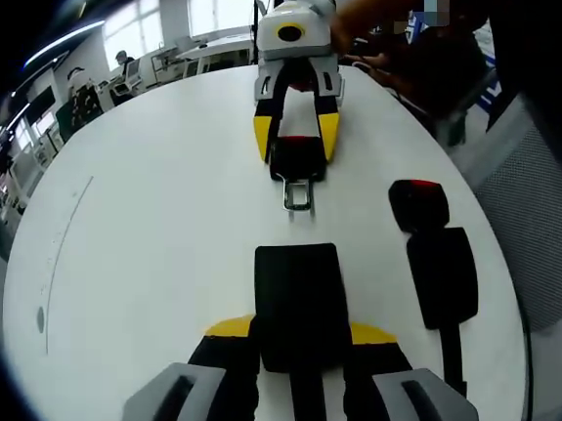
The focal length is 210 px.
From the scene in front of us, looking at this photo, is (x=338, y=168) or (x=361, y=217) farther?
(x=338, y=168)

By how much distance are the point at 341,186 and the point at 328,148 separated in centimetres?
3.8

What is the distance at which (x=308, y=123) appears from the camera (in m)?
0.263

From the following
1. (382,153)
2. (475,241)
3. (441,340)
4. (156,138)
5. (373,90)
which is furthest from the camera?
(373,90)

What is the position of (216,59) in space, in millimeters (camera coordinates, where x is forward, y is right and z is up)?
(1743, -745, 1666)

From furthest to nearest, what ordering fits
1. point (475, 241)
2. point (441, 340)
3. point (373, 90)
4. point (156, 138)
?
point (373, 90)
point (156, 138)
point (475, 241)
point (441, 340)

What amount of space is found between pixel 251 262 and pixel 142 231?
122 millimetres

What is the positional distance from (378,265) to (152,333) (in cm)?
18.5

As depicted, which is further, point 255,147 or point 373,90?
point 373,90

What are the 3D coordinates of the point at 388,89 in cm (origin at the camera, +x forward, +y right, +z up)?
(66.1, 42.5, 51.2)

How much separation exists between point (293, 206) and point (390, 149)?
15.5cm

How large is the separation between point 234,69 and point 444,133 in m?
0.701

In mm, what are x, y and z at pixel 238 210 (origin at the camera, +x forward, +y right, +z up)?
(179, -37, 0)

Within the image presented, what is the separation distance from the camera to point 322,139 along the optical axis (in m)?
0.189

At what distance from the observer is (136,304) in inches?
5.11

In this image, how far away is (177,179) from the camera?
0.695 feet

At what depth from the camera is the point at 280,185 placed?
0.195 m

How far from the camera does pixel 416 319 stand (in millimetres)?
111

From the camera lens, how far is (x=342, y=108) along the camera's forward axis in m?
0.293

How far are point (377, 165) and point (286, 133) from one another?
0.118 meters

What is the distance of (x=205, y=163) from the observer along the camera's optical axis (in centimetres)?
22.3

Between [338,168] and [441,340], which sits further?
[338,168]

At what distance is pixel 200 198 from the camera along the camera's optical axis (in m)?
0.191
